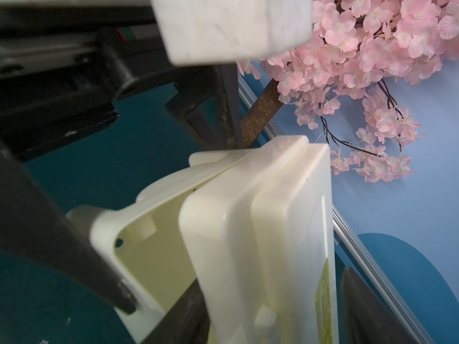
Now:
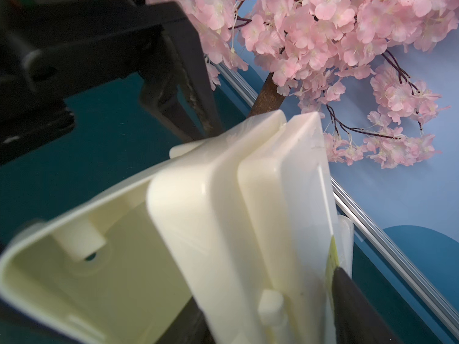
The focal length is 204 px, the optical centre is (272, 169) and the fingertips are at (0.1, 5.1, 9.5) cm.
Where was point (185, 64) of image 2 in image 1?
[225, 90]
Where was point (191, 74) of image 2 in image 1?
[229, 98]
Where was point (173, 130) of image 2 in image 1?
[194, 137]
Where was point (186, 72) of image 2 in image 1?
[225, 97]
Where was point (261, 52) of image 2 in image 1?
[272, 63]
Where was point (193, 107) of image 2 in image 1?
[222, 124]
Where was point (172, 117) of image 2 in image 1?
[196, 126]
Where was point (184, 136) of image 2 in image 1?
[205, 145]
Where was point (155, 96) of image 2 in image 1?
[186, 106]
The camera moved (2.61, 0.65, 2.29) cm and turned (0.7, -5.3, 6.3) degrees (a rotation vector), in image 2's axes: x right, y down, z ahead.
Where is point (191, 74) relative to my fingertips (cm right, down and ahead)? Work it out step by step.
Match in image 1: (229, 98)
Lens distortion: small
Without the rotation = (229, 98) rotated by (-0.7, 5.3, -6.3) degrees = (241, 106)
Disparity in x = 241 - 191 = 50 px
Pixels from centre = 241 - 272 = -31 px
Depth = (focal length * move right - pixels from centre * move ahead) / disparity = (204 * 2.61 - (-31) * 2.29) / 50 = (532.44 - (-70.99)) / 50 = 603.43 / 50 = 12.1 cm
Right of the camera: about -4.8 cm
Down from the camera: about -5.3 cm
From the fingertips = (right, down, depth) - fingertips = (-4.8, -5.3, 12.1) - (0.1, 5.1, 9.5) = (-4.9, -10.4, 2.6) cm
Is that point where the fingertips would close? no
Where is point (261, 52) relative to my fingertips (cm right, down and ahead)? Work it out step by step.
Match in image 1: (272, 63)
Lens distortion: small, but non-square pixels can throw off triangulation
Estimated depth: about 26.6 cm
Right of the camera: about -1.5 cm
Down from the camera: about -14.2 cm
From the fingertips = (right, down, depth) - fingertips = (-1.5, -14.2, 26.6) - (0.1, 5.1, 9.5) = (-1.6, -19.3, 17.1) cm
Is that point where the fingertips would close? no
